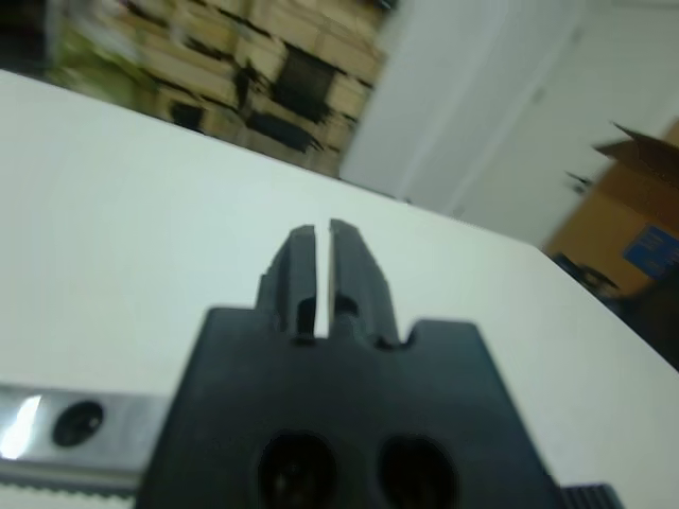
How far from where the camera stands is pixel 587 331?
1.823 feet

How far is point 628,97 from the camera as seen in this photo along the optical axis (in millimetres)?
1966

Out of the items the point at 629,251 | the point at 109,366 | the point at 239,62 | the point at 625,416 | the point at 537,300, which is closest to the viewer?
the point at 109,366

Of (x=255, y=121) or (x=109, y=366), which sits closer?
(x=109, y=366)

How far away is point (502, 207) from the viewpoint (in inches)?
104.04

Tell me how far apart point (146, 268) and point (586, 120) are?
9.654 ft

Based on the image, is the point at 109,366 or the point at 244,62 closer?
the point at 109,366

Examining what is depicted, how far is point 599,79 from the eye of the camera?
213.3cm

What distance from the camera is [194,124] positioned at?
2.01 metres

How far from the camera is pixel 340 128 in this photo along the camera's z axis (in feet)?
7.76

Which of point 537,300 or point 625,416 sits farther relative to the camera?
point 537,300

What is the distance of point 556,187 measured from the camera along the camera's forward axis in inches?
90.36

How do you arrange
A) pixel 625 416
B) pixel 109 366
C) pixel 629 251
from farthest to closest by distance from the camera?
pixel 629 251
pixel 625 416
pixel 109 366

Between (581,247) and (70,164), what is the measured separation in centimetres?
227.2

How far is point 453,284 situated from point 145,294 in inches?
16.27

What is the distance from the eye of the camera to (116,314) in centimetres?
21.9

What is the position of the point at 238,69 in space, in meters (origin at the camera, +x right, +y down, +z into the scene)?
(-0.521, -1.139, 1.899)

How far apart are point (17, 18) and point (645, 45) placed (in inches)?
172.30

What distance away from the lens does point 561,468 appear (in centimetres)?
26.9

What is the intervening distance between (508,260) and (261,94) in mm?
1786

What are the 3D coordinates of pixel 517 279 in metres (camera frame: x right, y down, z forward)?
(0.381, 0.045, 0.616)

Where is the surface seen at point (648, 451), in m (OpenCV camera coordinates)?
(0.377, 0.226, 0.341)

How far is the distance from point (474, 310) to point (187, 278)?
0.38m
